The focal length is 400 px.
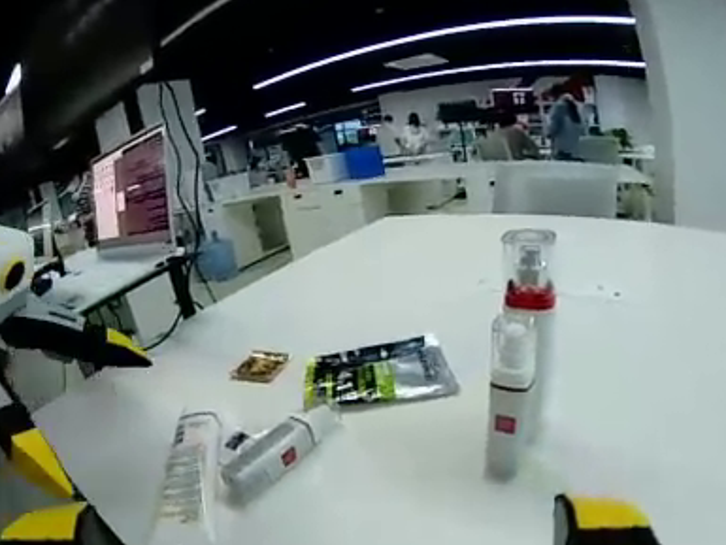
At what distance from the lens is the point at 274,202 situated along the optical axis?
403.6cm

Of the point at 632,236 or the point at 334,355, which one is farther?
the point at 632,236

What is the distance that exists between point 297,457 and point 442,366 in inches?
7.43

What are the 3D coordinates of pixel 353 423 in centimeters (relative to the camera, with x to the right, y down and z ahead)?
(-0.7, 14.0, 34.9)

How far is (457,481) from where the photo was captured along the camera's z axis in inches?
10.29

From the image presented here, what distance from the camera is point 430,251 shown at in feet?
2.811

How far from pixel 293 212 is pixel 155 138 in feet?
8.649

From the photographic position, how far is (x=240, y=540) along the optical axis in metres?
0.227

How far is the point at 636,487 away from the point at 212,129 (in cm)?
603.7

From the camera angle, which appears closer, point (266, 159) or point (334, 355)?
point (334, 355)

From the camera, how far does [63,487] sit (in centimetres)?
14.3

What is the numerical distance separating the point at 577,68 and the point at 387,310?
5796 millimetres

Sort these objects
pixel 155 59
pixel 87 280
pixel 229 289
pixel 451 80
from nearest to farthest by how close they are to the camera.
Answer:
1. pixel 155 59
2. pixel 87 280
3. pixel 229 289
4. pixel 451 80

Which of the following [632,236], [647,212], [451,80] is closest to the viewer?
[632,236]

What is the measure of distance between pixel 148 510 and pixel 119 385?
28.4 cm

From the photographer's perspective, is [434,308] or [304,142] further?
[304,142]

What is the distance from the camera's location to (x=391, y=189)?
3.219 m

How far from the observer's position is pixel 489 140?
3.900 metres

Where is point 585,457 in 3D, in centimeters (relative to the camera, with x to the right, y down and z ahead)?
(18.2, 13.8, 25.4)

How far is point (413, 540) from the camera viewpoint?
0.707 feet

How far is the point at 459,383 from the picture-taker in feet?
1.260

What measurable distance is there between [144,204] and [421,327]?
548 millimetres

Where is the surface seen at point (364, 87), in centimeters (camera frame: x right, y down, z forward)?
(8.0, -278.0, 548.9)
